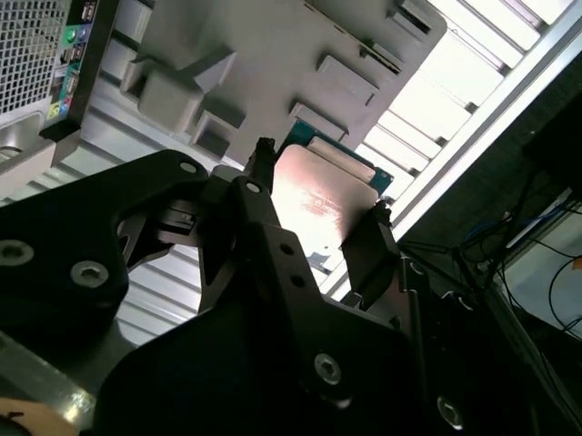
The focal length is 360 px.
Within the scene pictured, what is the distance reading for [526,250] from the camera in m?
1.245

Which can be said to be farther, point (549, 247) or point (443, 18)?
point (549, 247)

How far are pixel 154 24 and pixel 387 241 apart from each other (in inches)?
11.47

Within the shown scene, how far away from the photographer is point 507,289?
4.187ft

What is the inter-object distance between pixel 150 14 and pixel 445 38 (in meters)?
0.253

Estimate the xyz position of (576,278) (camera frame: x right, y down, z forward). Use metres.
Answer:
(1.045, 0.227, 1.299)

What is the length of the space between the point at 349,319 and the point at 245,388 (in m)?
0.031

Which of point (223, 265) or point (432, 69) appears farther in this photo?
point (432, 69)

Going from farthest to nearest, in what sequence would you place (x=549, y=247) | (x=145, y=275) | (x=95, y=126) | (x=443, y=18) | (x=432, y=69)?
(x=549, y=247) → (x=145, y=275) → (x=95, y=126) → (x=432, y=69) → (x=443, y=18)

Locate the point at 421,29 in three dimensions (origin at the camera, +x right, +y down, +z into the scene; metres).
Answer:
(0.103, -0.146, 0.279)

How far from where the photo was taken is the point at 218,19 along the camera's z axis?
303 millimetres

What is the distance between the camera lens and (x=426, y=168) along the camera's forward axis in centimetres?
37.0

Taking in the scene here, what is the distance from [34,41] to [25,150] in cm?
9.0

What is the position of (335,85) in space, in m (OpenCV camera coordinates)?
(0.041, -0.118, 0.324)

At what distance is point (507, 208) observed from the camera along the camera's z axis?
1.310m

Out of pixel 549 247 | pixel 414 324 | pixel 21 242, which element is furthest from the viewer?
pixel 549 247

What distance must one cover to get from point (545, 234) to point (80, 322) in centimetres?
146.1

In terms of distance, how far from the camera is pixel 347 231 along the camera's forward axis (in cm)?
15.3

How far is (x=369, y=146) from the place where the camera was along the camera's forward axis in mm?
362

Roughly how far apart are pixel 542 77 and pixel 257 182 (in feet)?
1.089

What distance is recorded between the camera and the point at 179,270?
0.459 meters

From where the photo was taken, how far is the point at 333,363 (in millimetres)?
63
